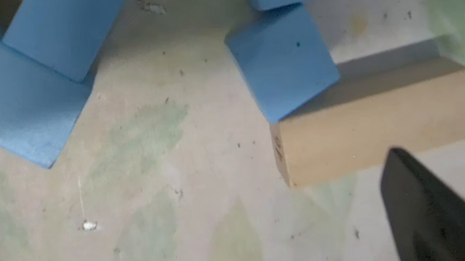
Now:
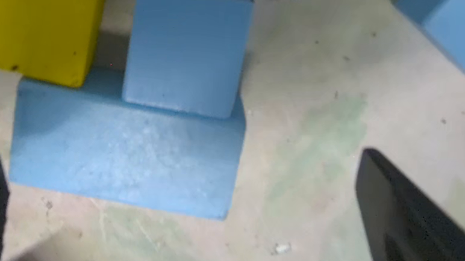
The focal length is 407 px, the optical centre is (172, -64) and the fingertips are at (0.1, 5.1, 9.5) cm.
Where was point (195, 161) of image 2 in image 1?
[42, 110]
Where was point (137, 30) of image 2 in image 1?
out of view
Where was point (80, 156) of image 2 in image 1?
out of view
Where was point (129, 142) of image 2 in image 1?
out of view
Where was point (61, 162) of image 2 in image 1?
out of view
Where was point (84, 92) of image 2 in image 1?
out of view
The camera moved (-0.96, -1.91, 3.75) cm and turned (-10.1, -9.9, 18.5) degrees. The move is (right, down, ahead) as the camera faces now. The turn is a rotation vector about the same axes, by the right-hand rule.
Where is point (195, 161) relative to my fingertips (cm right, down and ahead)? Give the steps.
Same point in image 1: (42, 110)
Lens distortion: small
Corrected for the turn = (42, 110) rotated by (10.1, 9.9, -18.5) degrees = (165, 46)
Shift in y = 46 − 161 = -115 px
Pixels from centre = 46 − (-64) = 110 px
Depth = (focal length × move down − pixels from centre × move ahead) / shift = (407 × (-1.91) − 110 × 3.75) / (-115) = (-777.37 − 412.5) / (-115) = -1189.87 / (-115) = 10.3 cm
Right of the camera ≈ 0.6 cm
Down from the camera ≈ 5.3 cm
Offset = (right, down, depth) − fingertips = (0.6, 5.3, 10.3) − (0.1, 5.1, 9.5) = (0.5, 0.2, 0.8) cm
Would closing now pinch that exact spot? maybe
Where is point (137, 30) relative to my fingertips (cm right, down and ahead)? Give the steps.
Same point in image 1: out of view, so can't triangulate
Depth by eye ≈ 10.0 cm
Right of the camera = (x − centre x) × depth / focal length = (137 − 172) × 10.0 / 407 = -0.9 cm
Down from the camera = (y − centre y) × depth / focal length = (30 − (-64)) × 10.0 / 407 = 2.3 cm
Offset = (right, down, depth) − fingertips = (-0.9, 2.3, 10.0) − (0.1, 5.1, 9.5) = (-1.0, -2.8, 0.5) cm
Would closing now pinch that exact spot? no
